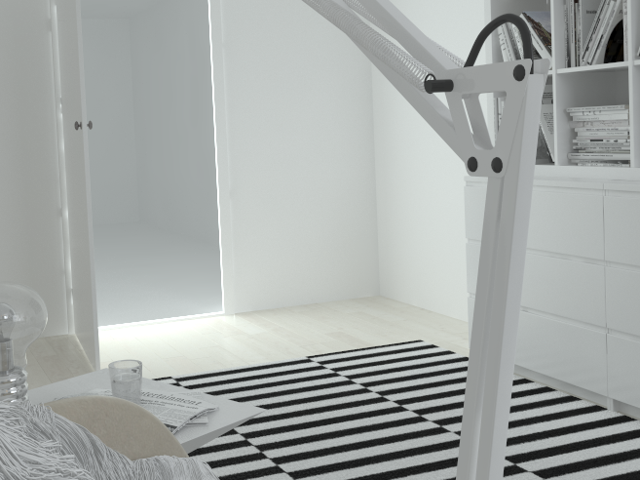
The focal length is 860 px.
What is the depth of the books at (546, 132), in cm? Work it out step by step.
Opposite edges: (548, 103), (551, 159)
Actual span ≈ 23.1 cm
Span in the image = √((551 - 548)² + (159 - 103)²) = 56 px
Distance = focal length × actual span / span in the image = 860 × 23.1 / 56 = 354.8 cm
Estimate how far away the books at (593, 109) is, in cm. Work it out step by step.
Opposite edges: (567, 112), (628, 105)
Actual span ≈ 23.6 cm
Span in the image = √((628 - 567)² + (112 - 105)²) = 61 px
Distance = focal length × actual span / span in the image = 860 × 23.6 / 61 = 332.7 cm
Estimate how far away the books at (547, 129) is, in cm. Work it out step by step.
Opposite edges: (551, 100), (554, 162)
Actual span ≈ 25.3 cm
Span in the image = √((554 - 551)² + (162 - 100)²) = 62 px
Distance = focal length × actual span / span in the image = 860 × 25.3 / 62 = 350.9 cm
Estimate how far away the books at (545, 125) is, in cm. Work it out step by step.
Opposite edges: (547, 79), (549, 163)
Actual span ≈ 35.5 cm
Span in the image = √((549 - 547)² + (163 - 79)²) = 84 px
Distance = focal length × actual span / span in the image = 860 × 35.5 / 84 = 363.5 cm
